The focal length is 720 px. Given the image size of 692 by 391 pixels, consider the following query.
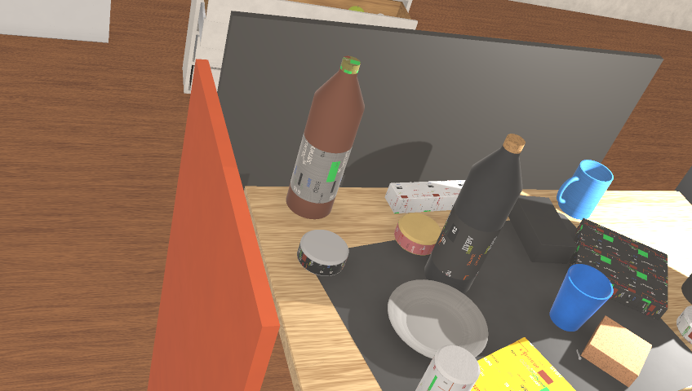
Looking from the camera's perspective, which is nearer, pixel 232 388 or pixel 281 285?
pixel 232 388

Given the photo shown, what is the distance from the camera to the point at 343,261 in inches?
48.14

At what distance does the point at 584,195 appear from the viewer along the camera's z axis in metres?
1.512

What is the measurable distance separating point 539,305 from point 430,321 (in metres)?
0.236

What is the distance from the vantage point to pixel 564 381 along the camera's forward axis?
1164 millimetres

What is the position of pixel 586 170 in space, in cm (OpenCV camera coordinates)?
(51.6, -5.3, 155.6)

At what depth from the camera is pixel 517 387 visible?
1.130 metres

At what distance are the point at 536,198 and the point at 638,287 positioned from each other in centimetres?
26.1

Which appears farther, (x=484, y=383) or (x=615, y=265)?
(x=615, y=265)

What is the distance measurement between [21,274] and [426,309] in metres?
1.314

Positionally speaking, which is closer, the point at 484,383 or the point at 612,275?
the point at 484,383

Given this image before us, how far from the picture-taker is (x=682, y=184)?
174.3cm

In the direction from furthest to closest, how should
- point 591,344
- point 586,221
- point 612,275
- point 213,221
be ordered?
point 586,221 → point 612,275 → point 591,344 → point 213,221

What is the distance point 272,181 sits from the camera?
5.685ft

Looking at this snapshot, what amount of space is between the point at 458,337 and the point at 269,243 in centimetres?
35.6

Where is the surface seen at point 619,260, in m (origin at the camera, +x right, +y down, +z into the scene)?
(0.536, 0.127, 1.417)

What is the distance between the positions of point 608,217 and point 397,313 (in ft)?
2.123

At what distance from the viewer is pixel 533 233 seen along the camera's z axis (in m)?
1.397

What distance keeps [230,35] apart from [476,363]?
2.676 ft

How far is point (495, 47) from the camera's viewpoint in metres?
1.648

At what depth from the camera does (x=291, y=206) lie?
1.328 m

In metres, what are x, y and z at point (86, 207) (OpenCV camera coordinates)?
(-0.819, 0.037, 2.282)

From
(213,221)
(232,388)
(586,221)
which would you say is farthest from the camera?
(586,221)
